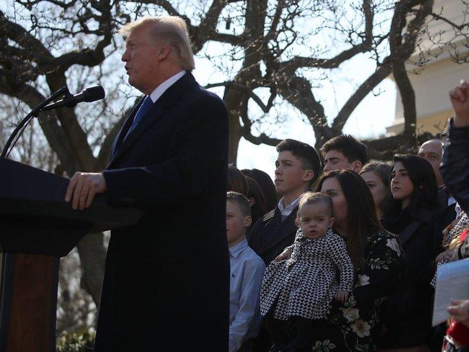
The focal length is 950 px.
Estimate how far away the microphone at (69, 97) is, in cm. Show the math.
Edge pixels: (43, 107), (105, 92)
Real size across the view ≈ 27.5 cm
Size in pixels = √((105 − 43)² + (107 − 92)²) = 64 px
Distance from the camera = focal length × real size / size in pixels = 950 × 27.5 / 64 = 408.2 cm
